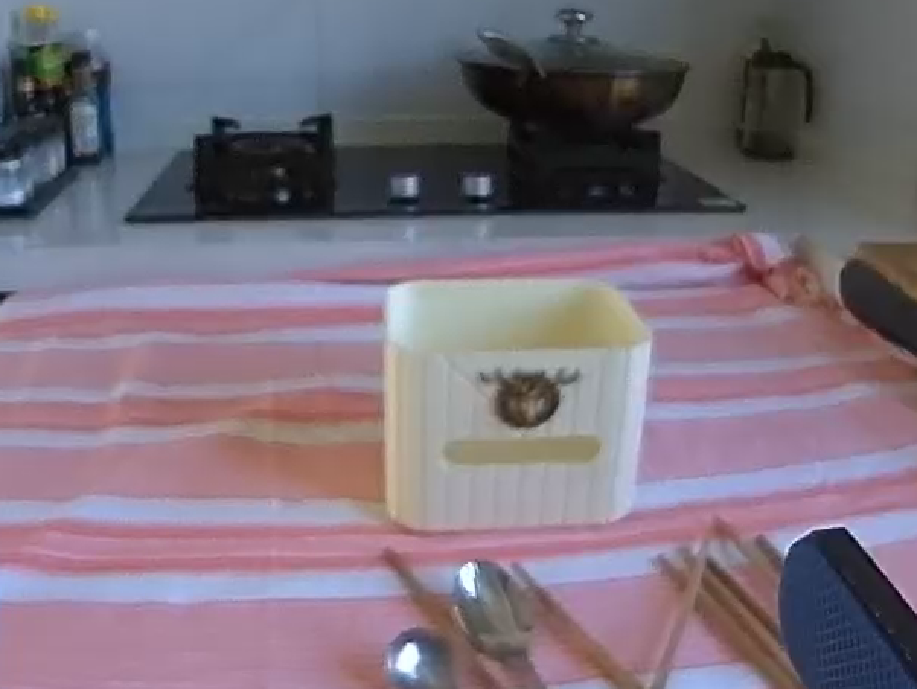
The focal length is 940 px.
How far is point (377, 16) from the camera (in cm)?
150.7
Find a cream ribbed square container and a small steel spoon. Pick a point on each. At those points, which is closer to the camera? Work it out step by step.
Cream ribbed square container: pixel (520, 383), depth: about 54.6 cm
Small steel spoon: pixel (418, 665), depth: about 43.5 cm
Comparison: 43.5 < 54.6
Closer to the camera: small steel spoon
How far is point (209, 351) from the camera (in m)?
0.850
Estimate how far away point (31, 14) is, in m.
1.360
